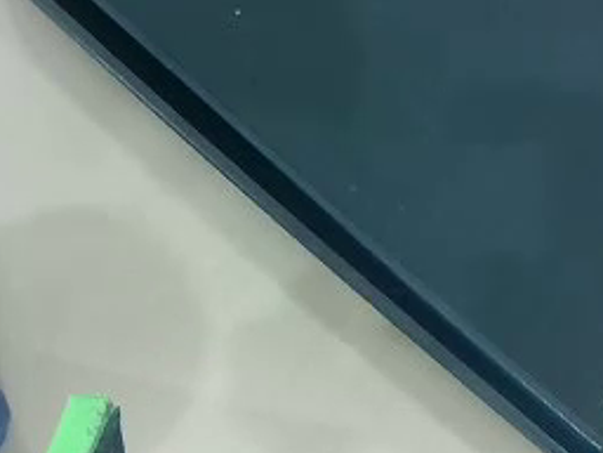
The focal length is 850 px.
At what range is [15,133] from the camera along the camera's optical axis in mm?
257

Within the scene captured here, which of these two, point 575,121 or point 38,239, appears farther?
point 575,121

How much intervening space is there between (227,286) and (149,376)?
3.7 centimetres

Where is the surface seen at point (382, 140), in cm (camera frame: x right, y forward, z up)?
(2.6, 26.8, 2.7)

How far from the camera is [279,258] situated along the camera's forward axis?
0.871ft

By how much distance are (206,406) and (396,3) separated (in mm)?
143

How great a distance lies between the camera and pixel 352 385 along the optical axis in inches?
10.42

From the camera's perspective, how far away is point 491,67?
0.275 metres

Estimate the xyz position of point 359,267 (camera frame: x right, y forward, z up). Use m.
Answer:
(0.017, 0.254, -0.012)

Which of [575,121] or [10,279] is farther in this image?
[575,121]

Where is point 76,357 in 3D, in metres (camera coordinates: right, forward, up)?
(-0.069, 0.254, -0.040)

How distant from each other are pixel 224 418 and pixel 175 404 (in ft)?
0.052

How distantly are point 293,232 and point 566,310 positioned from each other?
9.6cm

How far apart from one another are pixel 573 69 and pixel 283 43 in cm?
10.0

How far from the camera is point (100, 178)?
26.0 centimetres

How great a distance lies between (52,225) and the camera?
25.7 cm

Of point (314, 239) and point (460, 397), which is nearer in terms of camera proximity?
point (314, 239)

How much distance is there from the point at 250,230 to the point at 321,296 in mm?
30

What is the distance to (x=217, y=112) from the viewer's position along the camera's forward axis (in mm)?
262

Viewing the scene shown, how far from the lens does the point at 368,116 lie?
26.9 centimetres

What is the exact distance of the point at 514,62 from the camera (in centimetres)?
27.7
